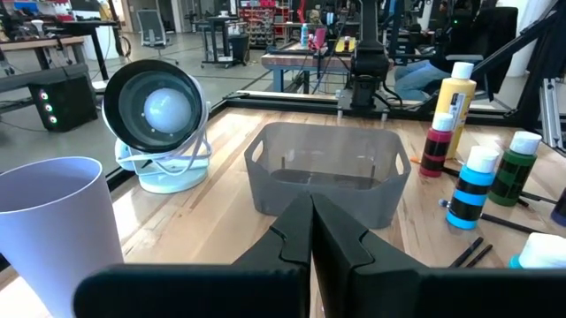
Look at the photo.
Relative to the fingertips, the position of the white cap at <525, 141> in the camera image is higher.
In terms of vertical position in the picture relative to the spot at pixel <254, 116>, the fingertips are further down.
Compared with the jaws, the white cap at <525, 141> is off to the right.
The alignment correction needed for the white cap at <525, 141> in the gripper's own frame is 289 mm right and 42 mm down.
